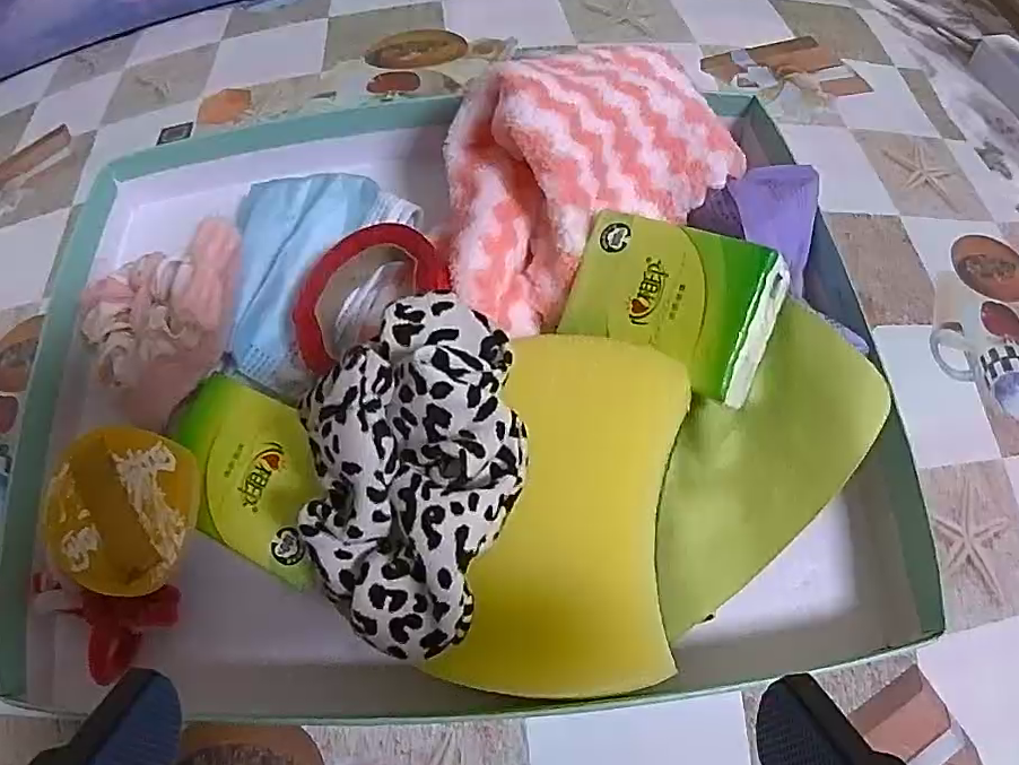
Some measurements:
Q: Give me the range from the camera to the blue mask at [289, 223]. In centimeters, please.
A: 24.3 centimeters
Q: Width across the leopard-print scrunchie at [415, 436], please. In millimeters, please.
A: 49 millimeters
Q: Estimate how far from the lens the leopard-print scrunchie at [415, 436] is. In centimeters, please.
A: 16.0 centimeters
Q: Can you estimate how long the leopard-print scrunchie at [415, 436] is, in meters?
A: 0.093 meters
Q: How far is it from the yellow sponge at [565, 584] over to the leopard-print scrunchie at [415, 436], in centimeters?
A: 5.2 centimeters
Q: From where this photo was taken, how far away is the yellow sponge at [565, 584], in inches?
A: 6.7 inches
